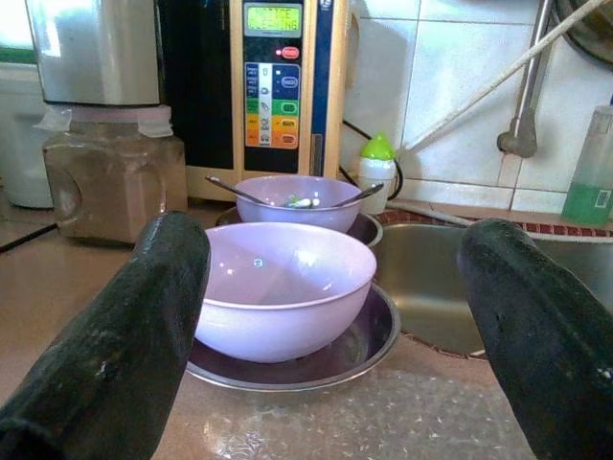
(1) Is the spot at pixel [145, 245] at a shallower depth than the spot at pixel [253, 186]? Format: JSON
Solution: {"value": true}
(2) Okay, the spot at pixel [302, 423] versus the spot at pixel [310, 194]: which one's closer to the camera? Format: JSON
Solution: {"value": "spot at pixel [302, 423]"}
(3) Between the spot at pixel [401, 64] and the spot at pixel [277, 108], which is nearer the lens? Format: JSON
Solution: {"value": "spot at pixel [277, 108]"}
